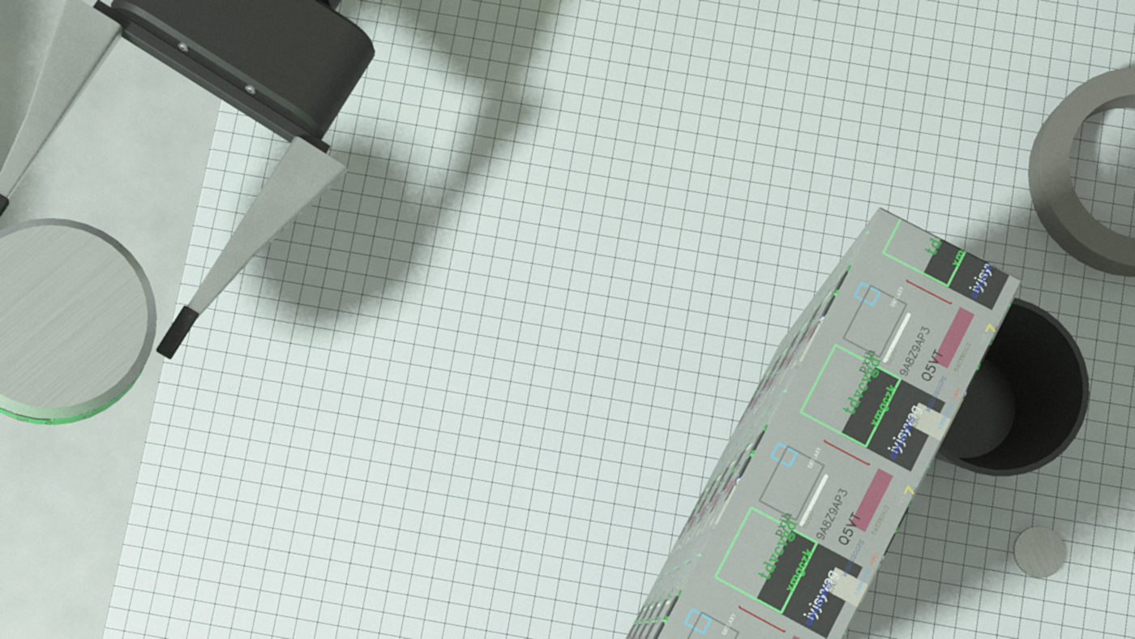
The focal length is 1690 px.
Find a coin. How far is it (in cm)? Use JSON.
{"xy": [1039, 551], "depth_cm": 84.4}
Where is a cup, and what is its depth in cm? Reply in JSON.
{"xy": [1021, 398], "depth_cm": 84.8}
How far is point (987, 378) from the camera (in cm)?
85.8
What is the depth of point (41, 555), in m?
1.66
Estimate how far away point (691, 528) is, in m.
0.75
